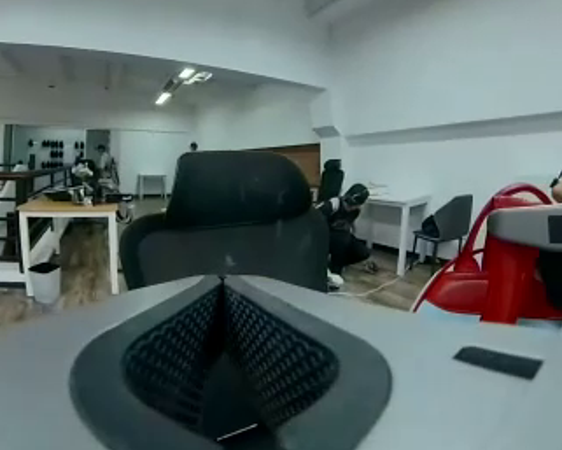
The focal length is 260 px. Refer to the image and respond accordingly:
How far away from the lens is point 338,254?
8.140ft

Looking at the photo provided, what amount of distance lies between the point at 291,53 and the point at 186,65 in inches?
55.63

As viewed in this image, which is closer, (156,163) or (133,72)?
(133,72)

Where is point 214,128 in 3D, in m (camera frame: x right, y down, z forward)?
(-1.373, -1.991, 5.143)

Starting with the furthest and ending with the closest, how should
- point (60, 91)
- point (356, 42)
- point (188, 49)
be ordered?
point (60, 91)
point (356, 42)
point (188, 49)

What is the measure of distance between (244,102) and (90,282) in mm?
4628

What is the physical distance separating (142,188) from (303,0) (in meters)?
4.368

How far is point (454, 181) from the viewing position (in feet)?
8.606

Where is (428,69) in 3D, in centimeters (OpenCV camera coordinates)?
(167.0, -154.4, 241.6)

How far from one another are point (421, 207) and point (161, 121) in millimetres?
4671

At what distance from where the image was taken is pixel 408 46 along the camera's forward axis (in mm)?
2472

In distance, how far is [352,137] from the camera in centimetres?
346.1

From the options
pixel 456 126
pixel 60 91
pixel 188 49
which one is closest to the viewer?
pixel 188 49

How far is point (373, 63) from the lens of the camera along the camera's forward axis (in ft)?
9.382

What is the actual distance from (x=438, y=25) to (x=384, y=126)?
1.300 m

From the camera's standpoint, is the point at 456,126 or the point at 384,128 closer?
the point at 456,126

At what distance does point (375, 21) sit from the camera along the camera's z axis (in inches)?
104.12

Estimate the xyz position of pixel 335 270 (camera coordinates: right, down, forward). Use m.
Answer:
(0.504, 0.429, 2.580)

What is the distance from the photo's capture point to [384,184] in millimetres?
3272

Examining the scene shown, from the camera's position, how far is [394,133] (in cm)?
301.3

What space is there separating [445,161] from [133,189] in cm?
500.1

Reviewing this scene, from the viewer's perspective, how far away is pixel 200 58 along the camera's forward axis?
2.222 m

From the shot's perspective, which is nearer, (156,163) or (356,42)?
(356,42)
